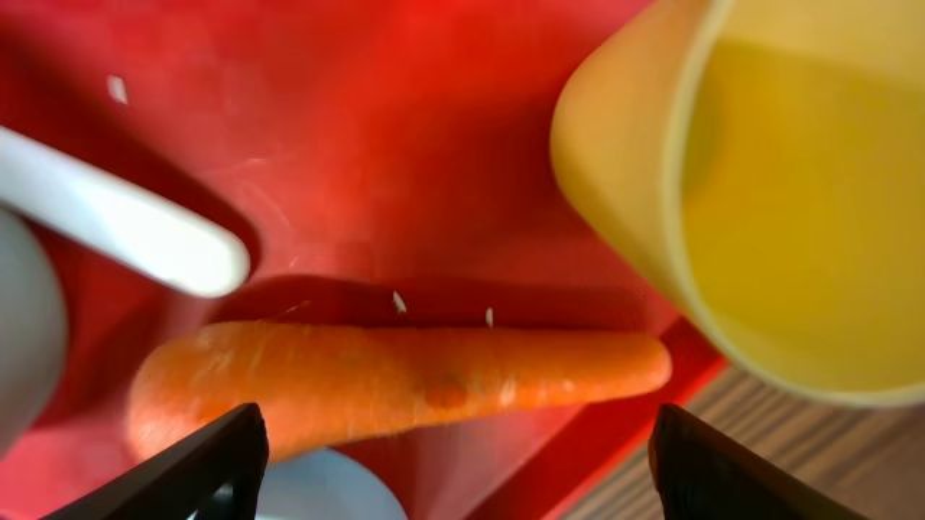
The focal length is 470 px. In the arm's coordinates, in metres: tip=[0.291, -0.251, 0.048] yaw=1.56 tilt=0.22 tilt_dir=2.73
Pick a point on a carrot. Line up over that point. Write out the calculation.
Carrot: at (344, 383)
Where the gripper would land: (448, 345)
Offset right in the image: about -0.028 m
Offset up in the image: about -0.005 m
Image right, in the arm's axes = (cos(yaw), sin(yaw)) = (cos(1.56), sin(1.56)) = (0.011, 1.000)
Image up, in the arm's axes = (-sin(yaw), cos(yaw)) = (-1.000, 0.011)
Move = offset right * image right + offset up * image up = -0.028 * (0.011, 1.000) + (-0.005) * (-1.000, 0.011) = (0.005, -0.028) m
Target = tip + move = (0.291, -0.251) + (0.005, -0.028) = (0.296, -0.279) m
Distance to move = sqrt(0.005^2 + (-0.028)^2) = 0.028 m
Lined up to begin with (within 0.02 m)? 0.028 >= 0.02, so no
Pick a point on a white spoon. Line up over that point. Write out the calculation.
White spoon: at (120, 218)
Where the gripper would land: (448, 345)
Offset right in the image: about -0.082 m
Offset up in the image: about 0.037 m
Image right, in the arm's axes = (cos(yaw), sin(yaw)) = (cos(1.56), sin(1.56)) = (0.011, 1.000)
Image up, in the arm's axes = (-sin(yaw), cos(yaw)) = (-1.000, 0.011)
Move = offset right * image right + offset up * image up = -0.082 * (0.011, 1.000) + 0.037 * (-1.000, 0.011) = (-0.038, -0.082) m
Target = tip + move = (0.291, -0.251) + (-0.038, -0.082) = (0.253, -0.333) m
Distance to move = sqrt((-0.038)^2 + (-0.082)^2) = 0.090 m
Lined up to begin with (within 0.02 m)? 0.090 >= 0.02, so no
